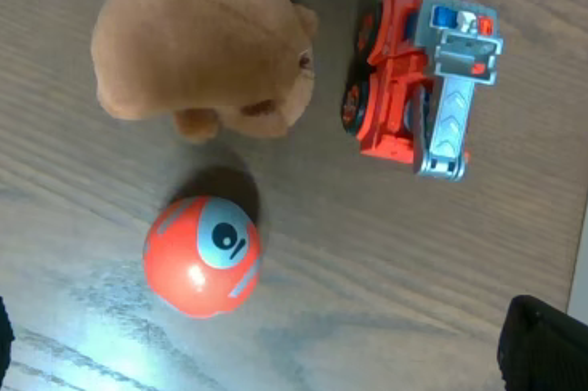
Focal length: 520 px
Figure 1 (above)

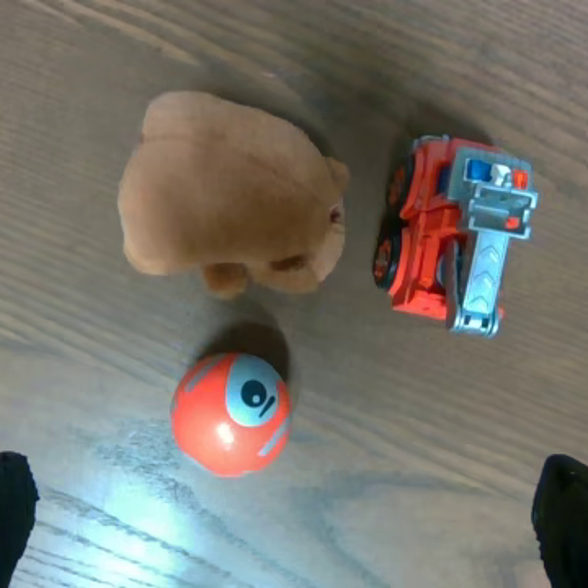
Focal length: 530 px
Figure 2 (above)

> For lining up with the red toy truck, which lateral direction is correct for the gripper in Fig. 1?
Right.
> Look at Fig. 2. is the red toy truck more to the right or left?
Right.
